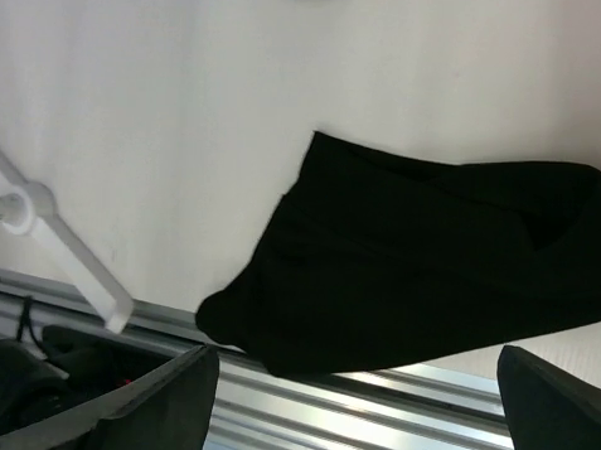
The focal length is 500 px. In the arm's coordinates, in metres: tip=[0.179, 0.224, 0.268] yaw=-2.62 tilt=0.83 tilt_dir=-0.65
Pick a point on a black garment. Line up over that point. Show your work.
Black garment: at (392, 260)
Spot straight below the gripper: (484, 284)
Offset right in the image ≈ -0.071 m
Offset up in the image ≈ 0.017 m
Image right, in the arm's axes = (cos(yaw), sin(yaw)) = (cos(-2.62), sin(-2.62)) = (-0.867, -0.498)
Image up, in the arm's axes = (-sin(yaw), cos(yaw)) = (0.498, -0.867)
Move = offset right × image right + offset up × image up = -0.071 × (-0.867, -0.498) + 0.017 × (0.498, -0.867) = (0.070, 0.021) m
New position = tip + move = (0.179, 0.224) + (0.070, 0.021) = (0.249, 0.245) m
Length of the move = √(0.070² + 0.021²) = 0.073 m
Lined up already (within 0.02 m)? 0.073 ≥ 0.02, so no
